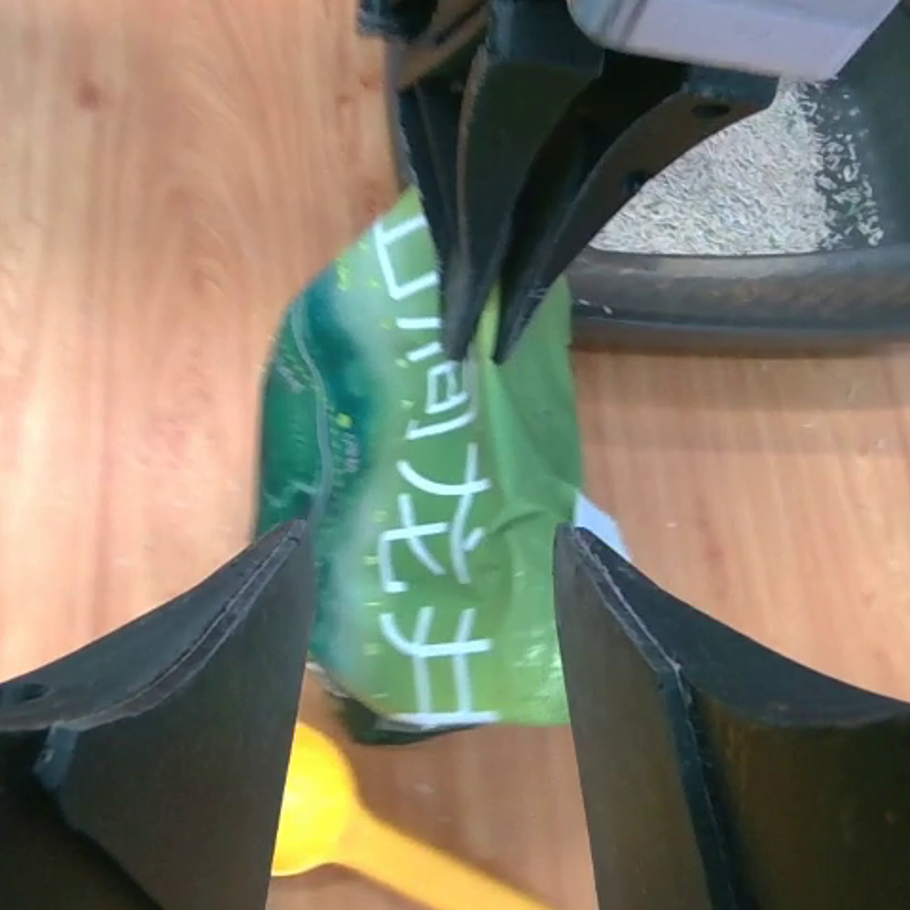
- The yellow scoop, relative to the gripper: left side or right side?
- Left.
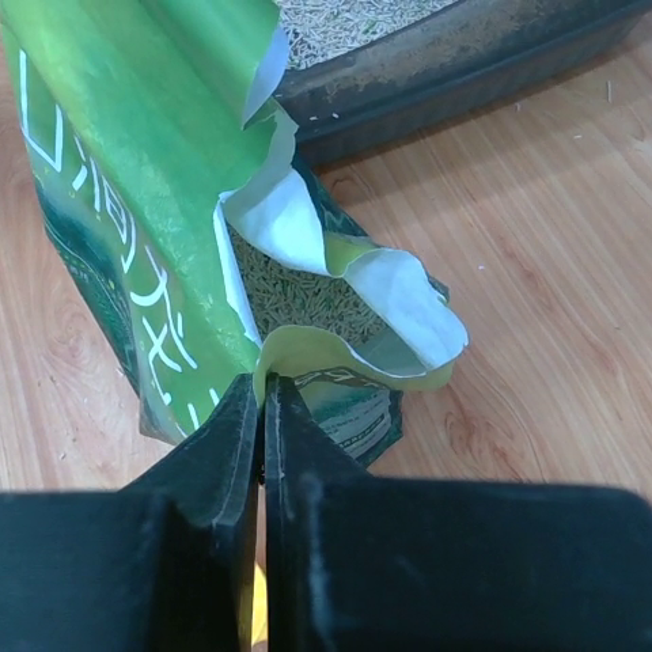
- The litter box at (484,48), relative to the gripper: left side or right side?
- Right.
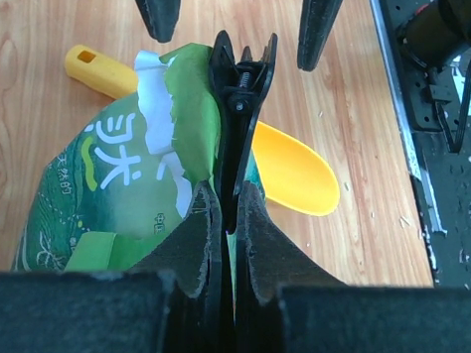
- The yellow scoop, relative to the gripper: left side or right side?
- Right.
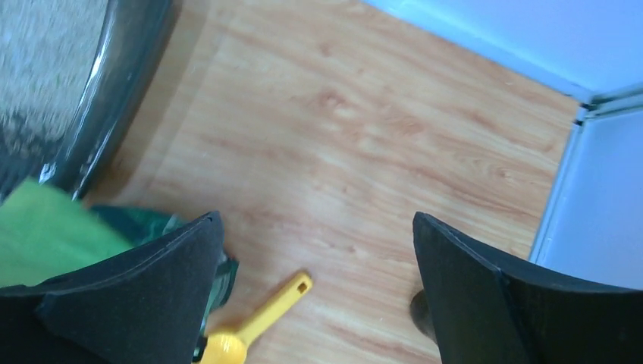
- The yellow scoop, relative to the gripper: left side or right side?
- Left.
